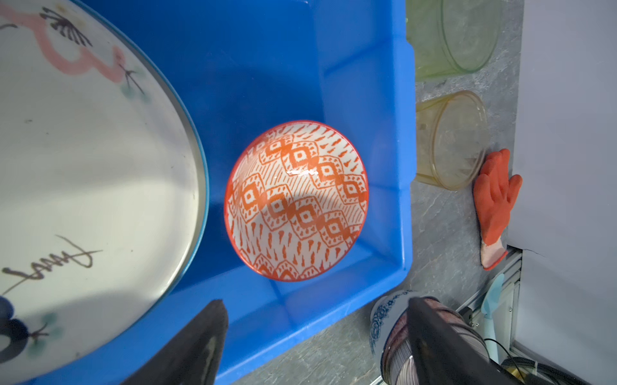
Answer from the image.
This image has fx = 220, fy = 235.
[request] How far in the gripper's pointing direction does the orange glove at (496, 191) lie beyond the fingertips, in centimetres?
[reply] 27.2 cm
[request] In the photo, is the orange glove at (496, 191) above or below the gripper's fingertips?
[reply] above
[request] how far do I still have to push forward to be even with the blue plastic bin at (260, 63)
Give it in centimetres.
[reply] 15.6 cm
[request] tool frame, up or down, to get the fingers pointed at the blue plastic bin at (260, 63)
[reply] up
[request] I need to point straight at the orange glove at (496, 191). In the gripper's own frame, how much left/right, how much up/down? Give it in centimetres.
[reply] 32.3 cm to the right; 8.7 cm down
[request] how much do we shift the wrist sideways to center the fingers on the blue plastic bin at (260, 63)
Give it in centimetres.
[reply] 4.3 cm to the left
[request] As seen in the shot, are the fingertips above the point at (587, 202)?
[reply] no
